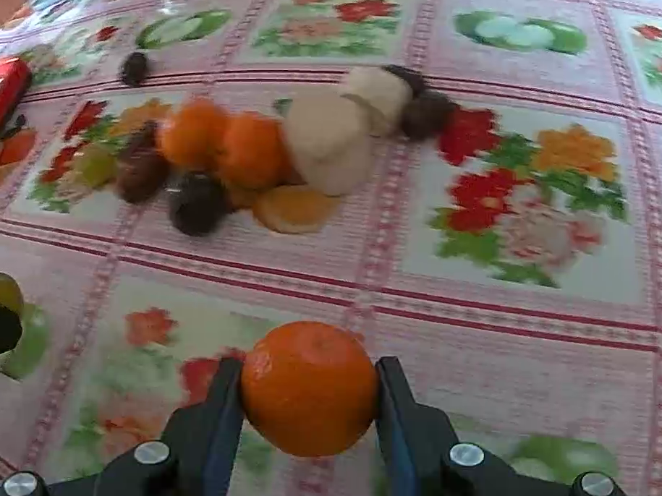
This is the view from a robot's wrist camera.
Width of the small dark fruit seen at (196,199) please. around 0.027 m
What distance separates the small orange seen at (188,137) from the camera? around 0.194 m
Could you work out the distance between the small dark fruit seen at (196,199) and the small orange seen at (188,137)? around 0.033 m
